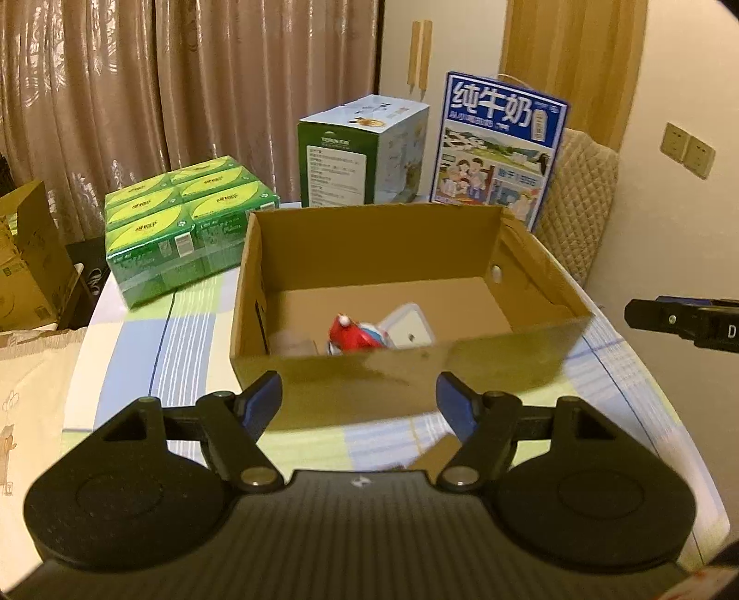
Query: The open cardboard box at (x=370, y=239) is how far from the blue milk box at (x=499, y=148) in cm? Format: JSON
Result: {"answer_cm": 33.3}
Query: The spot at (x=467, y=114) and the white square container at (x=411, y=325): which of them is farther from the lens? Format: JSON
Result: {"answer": "spot at (x=467, y=114)"}
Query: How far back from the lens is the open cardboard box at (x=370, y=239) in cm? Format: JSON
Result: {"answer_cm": 43.3}
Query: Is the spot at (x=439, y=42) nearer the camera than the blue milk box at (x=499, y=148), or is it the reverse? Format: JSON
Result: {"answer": "blue milk box at (x=499, y=148)"}
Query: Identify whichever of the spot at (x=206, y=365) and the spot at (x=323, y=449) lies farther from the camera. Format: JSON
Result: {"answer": "spot at (x=206, y=365)"}
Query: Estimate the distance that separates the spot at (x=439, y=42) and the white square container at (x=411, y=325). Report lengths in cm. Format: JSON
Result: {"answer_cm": 81.0}
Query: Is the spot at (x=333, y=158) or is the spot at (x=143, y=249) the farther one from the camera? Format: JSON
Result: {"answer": "spot at (x=333, y=158)"}
